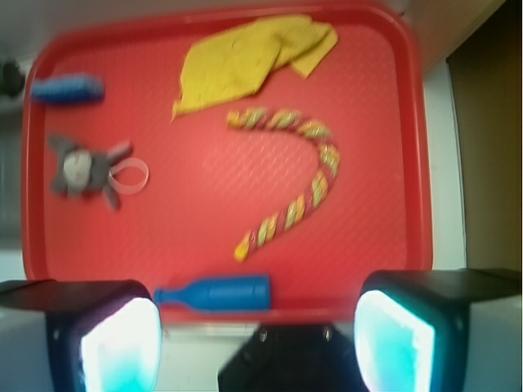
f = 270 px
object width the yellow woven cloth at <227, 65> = 6.0 centimeters
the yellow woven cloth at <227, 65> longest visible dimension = 16.1 centimeters
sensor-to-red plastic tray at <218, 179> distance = 26.7 centimeters
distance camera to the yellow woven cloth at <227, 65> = 26.0 centimeters
